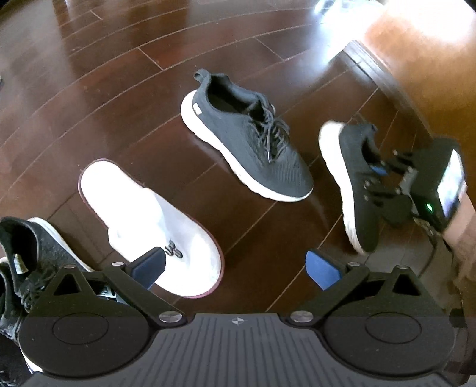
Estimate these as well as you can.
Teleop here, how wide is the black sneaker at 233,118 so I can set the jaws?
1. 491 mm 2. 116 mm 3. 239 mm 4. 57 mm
2.
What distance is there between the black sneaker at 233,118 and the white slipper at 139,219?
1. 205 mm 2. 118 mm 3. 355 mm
1.
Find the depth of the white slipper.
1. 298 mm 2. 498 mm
1.
